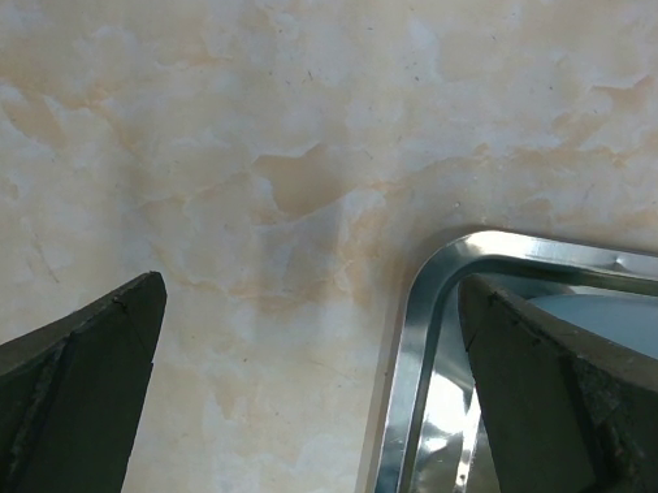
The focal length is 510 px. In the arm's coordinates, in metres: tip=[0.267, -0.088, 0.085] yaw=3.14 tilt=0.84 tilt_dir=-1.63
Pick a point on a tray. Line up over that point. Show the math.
Tray: pixel (406, 341)
Going straight down, the gripper lands at: (302, 262)
Error right in the picture ≈ 0.044 m
Error up in the picture ≈ -0.034 m
Picture right, in the arm's axes = (cos(yaw), sin(yaw)) = (cos(3.14), sin(3.14)) = (-1.000, 0.002)
Picture up, in the arm's axes = (-sin(yaw), cos(yaw)) = (-0.002, -1.000)
Move = error right * picture right + error up * picture up = 0.044 * (-1.000, 0.002) + (-0.034) * (-0.002, -1.000) = (-0.044, 0.034) m
Target = tip + move = (0.267, -0.088) + (-0.044, 0.034) = (0.223, -0.054) m
Distance to move = sqrt((-0.044)^2 + 0.034^2) = 0.056 m
Lined up already (within 0.02 m)? 0.056 >= 0.02, so no
